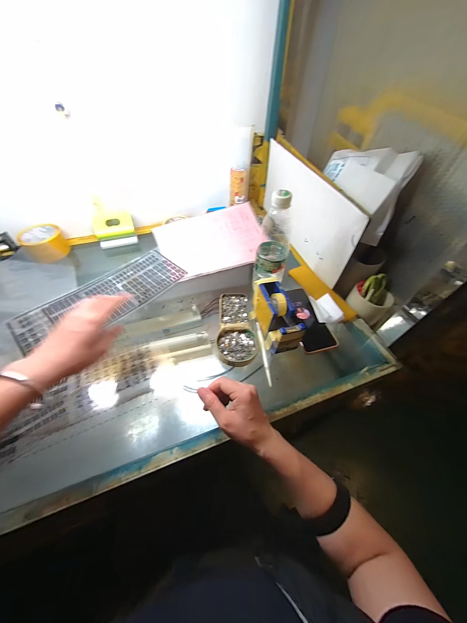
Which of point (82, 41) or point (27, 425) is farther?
point (82, 41)

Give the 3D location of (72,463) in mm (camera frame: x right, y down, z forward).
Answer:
(-390, 369, 538)

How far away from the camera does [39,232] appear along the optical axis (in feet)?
1.95

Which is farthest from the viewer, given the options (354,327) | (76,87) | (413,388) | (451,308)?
(413,388)

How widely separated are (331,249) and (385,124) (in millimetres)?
277

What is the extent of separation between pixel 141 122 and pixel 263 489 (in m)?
1.07

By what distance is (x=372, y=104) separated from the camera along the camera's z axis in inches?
20.11

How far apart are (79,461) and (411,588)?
65.4cm

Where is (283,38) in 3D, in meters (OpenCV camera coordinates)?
(0.111, -0.606, 0.492)

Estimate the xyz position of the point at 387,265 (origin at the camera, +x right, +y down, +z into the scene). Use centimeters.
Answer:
(36.2, -10.8, 52.0)

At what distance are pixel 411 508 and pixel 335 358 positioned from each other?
809 mm

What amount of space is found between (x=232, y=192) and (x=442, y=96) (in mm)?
474

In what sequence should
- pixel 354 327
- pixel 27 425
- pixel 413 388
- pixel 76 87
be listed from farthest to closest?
pixel 413 388 → pixel 76 87 → pixel 354 327 → pixel 27 425

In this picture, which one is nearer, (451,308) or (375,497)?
(451,308)

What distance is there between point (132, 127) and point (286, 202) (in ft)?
2.06

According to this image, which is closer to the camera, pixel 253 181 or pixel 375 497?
pixel 253 181

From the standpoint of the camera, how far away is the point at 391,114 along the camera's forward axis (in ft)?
1.49

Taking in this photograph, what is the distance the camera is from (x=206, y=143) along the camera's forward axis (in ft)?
2.28

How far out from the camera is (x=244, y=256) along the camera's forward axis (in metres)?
0.62

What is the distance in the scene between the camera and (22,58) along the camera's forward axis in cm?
50.1

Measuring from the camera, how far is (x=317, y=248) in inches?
22.03

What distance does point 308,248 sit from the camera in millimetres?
592

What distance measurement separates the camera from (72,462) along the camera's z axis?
53.7cm
